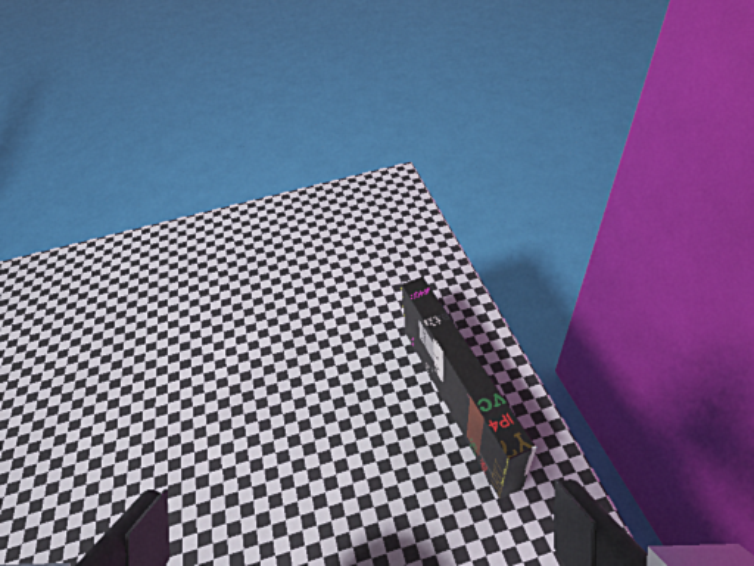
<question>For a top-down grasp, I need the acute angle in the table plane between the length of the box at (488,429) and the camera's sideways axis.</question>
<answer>68°.</answer>
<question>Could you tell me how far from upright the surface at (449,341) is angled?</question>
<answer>89°.</answer>
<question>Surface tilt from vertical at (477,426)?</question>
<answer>0°.</answer>
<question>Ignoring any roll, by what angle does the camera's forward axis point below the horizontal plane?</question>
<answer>47°.</answer>
